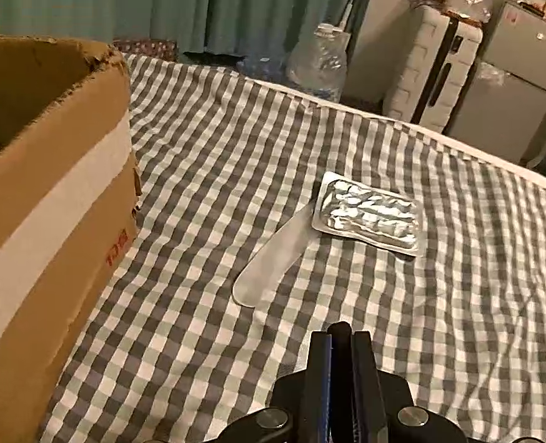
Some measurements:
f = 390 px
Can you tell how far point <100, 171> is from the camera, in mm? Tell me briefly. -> In this image, the depth of point <100, 171> is roughly 198 mm.
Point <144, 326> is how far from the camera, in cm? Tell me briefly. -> The camera sees point <144, 326> at a depth of 23.5 cm.
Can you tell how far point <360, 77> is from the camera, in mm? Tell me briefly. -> The depth of point <360, 77> is 1894 mm.
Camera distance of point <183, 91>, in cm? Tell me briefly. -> From where the picture was taken, point <183, 91> is about 41.6 cm away.
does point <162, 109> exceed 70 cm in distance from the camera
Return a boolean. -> false
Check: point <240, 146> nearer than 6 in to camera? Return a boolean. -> false
